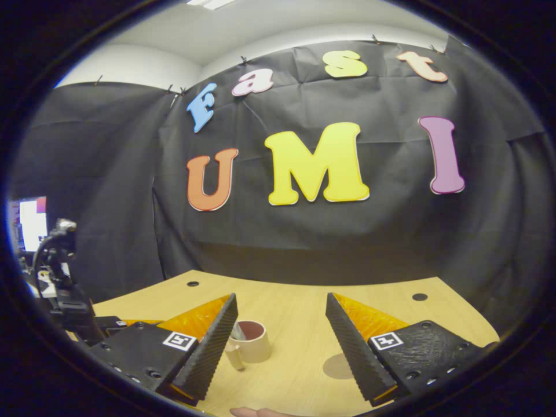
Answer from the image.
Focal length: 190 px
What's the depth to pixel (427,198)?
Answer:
44.2 centimetres
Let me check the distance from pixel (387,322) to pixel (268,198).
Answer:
63.4 centimetres
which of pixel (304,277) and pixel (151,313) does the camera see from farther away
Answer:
Pixel (304,277)
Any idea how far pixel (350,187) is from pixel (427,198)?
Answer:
26.3 centimetres
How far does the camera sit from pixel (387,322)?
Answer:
7.8 centimetres
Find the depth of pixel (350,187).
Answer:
56.0 centimetres
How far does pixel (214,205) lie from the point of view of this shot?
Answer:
79.4 centimetres
